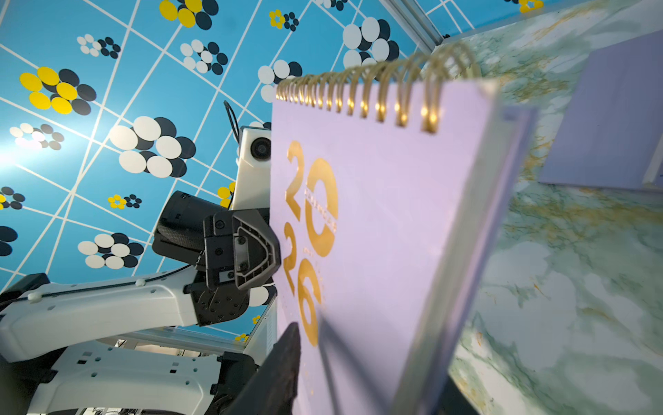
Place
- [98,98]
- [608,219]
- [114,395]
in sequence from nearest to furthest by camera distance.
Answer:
1. [608,219]
2. [114,395]
3. [98,98]

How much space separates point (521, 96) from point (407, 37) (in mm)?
390

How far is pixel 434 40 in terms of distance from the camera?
0.574 m

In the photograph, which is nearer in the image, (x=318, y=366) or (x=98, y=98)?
(x=318, y=366)

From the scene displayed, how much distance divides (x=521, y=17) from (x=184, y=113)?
0.675 metres

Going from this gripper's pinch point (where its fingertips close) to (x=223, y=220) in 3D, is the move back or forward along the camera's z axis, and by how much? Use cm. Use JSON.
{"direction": "forward", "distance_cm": 11.6}

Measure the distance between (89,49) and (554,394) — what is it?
819mm

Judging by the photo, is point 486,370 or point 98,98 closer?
point 486,370

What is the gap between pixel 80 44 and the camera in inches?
17.39

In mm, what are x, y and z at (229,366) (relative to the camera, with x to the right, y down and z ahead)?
(-211, 277, 423)

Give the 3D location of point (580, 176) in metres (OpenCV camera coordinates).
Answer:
(0.225, -0.023, 0.221)

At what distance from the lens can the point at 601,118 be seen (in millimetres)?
228

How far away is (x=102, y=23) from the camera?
1.441 ft

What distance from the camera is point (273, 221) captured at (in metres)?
0.180

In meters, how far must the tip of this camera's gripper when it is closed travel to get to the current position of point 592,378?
0.204

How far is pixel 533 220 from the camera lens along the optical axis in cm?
23.8

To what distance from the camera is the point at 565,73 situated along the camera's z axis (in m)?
0.278

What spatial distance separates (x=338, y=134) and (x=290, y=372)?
74 millimetres

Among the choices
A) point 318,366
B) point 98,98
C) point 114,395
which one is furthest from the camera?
point 98,98

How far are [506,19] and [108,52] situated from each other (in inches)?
29.61

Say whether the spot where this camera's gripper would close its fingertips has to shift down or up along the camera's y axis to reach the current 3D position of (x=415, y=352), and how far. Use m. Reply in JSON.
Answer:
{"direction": "up", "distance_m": 0.023}

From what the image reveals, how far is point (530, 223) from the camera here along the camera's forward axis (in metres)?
0.240

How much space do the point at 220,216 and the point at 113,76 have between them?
1.659 feet

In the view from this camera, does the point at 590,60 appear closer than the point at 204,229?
No

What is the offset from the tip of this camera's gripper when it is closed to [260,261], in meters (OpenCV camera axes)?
(-0.071, -0.005, 0.099)

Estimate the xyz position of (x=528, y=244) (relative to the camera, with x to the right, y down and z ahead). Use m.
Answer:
(0.184, 0.039, 0.233)

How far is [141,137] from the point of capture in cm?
51.3
